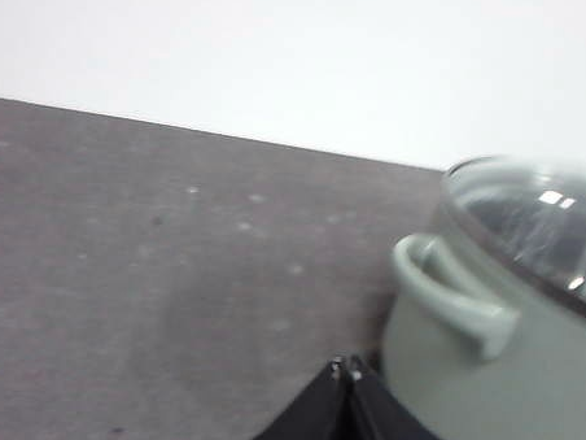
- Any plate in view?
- no
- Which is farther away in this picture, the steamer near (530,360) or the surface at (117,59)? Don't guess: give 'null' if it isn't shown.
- the surface at (117,59)
